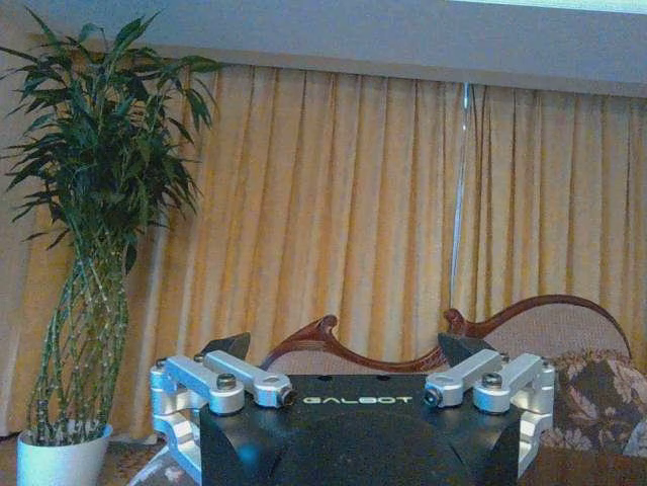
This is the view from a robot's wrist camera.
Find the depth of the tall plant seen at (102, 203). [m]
I'd estimate 1.623m.
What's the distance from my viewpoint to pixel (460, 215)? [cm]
It's roughly 234.4cm from the lens.
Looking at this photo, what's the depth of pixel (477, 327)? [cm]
I'd estimate 180.3cm.
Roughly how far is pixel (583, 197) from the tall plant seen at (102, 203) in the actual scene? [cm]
approx 260.0cm
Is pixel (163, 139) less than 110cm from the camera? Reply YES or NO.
NO
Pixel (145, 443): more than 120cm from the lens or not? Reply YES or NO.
YES
